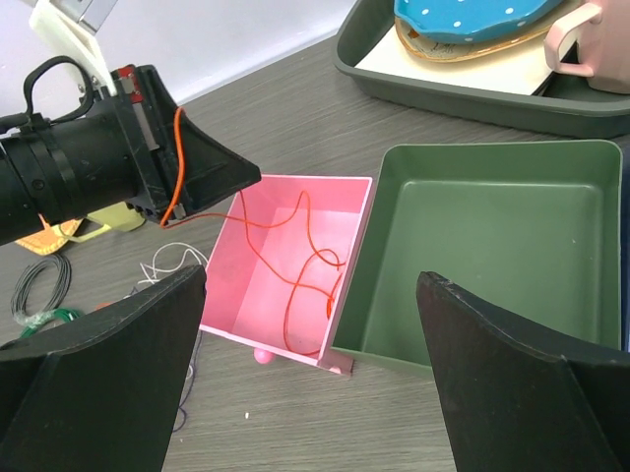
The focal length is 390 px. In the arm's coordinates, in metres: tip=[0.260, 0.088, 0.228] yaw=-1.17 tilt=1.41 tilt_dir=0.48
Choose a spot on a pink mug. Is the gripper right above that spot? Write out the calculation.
Pink mug: pixel (602, 19)
Spot straight below the gripper: (406, 357)
Gap right in the picture ≈ 0.183 m
Gap up in the picture ≈ 0.229 m
Picture right, in the arm's axes = (cos(yaw), sin(yaw)) = (cos(-1.17), sin(-1.17)) = (0.390, -0.921)
Picture up, in the arm's axes = (-sin(yaw), cos(yaw)) = (0.921, 0.390)
Move = gap right × picture right + gap up × picture up = 0.183 × (0.390, -0.921) + 0.229 × (0.921, 0.390) = (0.282, -0.079) m
Target = tip + move = (0.260, 0.088) + (0.282, -0.079) = (0.542, 0.009) m
Distance to move = √(0.282² + (-0.079)²) = 0.293 m
Lined up (within 0.02 m)? 0.293 ≥ 0.02, so no
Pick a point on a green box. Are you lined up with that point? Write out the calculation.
Green box: pixel (515, 220)
Spot straight below the gripper: (406, 357)
Gap right in the picture ≈ 0.096 m
Gap up in the picture ≈ 0.123 m
Picture right, in the arm's axes = (cos(yaw), sin(yaw)) = (cos(-1.17), sin(-1.17)) = (0.390, -0.921)
Picture up, in the arm's axes = (-sin(yaw), cos(yaw)) = (0.921, 0.390)
Move = gap right × picture right + gap up × picture up = 0.096 × (0.390, -0.921) + 0.123 × (0.921, 0.390) = (0.151, -0.040) m
Target = tip + move = (0.260, 0.088) + (0.151, -0.040) = (0.411, 0.048) m
Distance to move = √(0.151² + (-0.040)²) = 0.156 m
Lined up (within 0.02 m)? 0.156 ≥ 0.02, so no
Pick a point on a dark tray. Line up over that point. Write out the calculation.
Dark tray: pixel (569, 108)
Spot straight below the gripper: (406, 357)
Gap right in the picture ≈ 0.150 m
Gap up in the picture ≈ 0.179 m
Picture right, in the arm's axes = (cos(yaw), sin(yaw)) = (cos(-1.17), sin(-1.17)) = (0.390, -0.921)
Picture up, in the arm's axes = (-sin(yaw), cos(yaw)) = (0.921, 0.390)
Move = gap right × picture right + gap up × picture up = 0.150 × (0.390, -0.921) + 0.179 × (0.921, 0.390) = (0.223, -0.068) m
Target = tip + move = (0.260, 0.088) + (0.223, -0.068) = (0.483, 0.020) m
Distance to move = √(0.223² + (-0.068)²) = 0.233 m
Lined up before the move (within 0.02 m)? 0.233 ≥ 0.02, so no
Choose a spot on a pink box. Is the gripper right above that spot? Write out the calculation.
Pink box: pixel (248, 297)
Spot straight below the gripper: (406, 357)
Gap right in the picture ≈ -0.181 m
Gap up in the picture ≈ 0.092 m
Picture right, in the arm's axes = (cos(yaw), sin(yaw)) = (cos(-1.17), sin(-1.17)) = (0.390, -0.921)
Picture up, in the arm's axes = (-sin(yaw), cos(yaw)) = (0.921, 0.390)
Move = gap right × picture right + gap up × picture up = -0.181 × (0.390, -0.921) + 0.092 × (0.921, 0.390) = (0.014, 0.203) m
Target = tip + move = (0.260, 0.088) + (0.014, 0.203) = (0.274, 0.291) m
Distance to move = √(0.014² + 0.203²) = 0.203 m
Lined up (within 0.02 m)? 0.203 ≥ 0.02, so no
